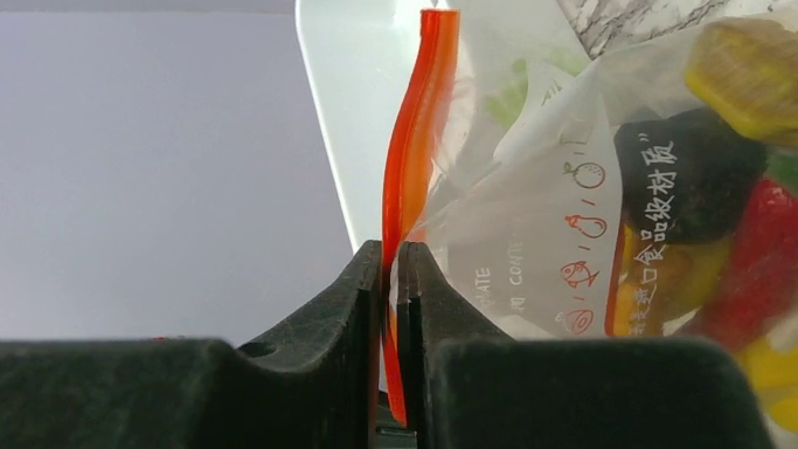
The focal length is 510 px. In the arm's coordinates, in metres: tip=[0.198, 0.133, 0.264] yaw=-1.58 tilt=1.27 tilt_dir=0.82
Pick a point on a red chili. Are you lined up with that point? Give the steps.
Red chili: at (786, 220)
Where the gripper would land if lowered vertically: (582, 227)
Error right in the image ≈ 0.019 m
Error up in the image ≈ -0.002 m
Image right, in the arm's axes = (cos(yaw), sin(yaw)) = (cos(-1.58), sin(-1.58)) = (-0.009, -1.000)
Image up, in the arm's axes = (-sin(yaw), cos(yaw)) = (1.000, -0.009)
Move = error right × image right + error up × image up = 0.019 × (-0.009, -1.000) + (-0.002) × (1.000, -0.009) = (-0.002, -0.019) m
Goal = tip + move = (0.198, 0.133) + (-0.002, -0.019) = (0.196, 0.114) m
Distance to move = √((-0.002)² + (-0.019)²) = 0.019 m
Lined up (within 0.02 m)? 0.019 < 0.02, so yes
